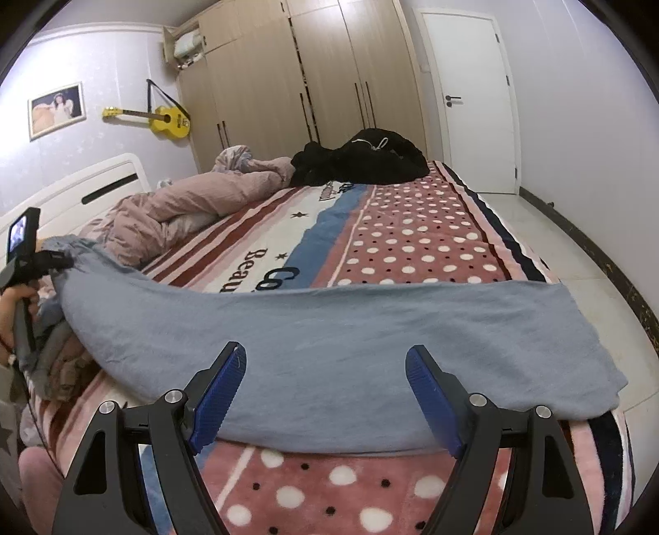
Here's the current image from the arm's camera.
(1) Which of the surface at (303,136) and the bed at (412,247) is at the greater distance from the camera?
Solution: the surface at (303,136)
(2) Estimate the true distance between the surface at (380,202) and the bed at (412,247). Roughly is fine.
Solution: 29 cm
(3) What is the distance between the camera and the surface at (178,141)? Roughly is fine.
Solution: 190 cm
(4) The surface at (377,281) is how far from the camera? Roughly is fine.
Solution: 33 cm
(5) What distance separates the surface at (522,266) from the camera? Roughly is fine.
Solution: 28 cm
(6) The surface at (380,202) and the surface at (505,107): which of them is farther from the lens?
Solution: the surface at (505,107)
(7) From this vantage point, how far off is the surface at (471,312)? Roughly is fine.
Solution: 22 cm
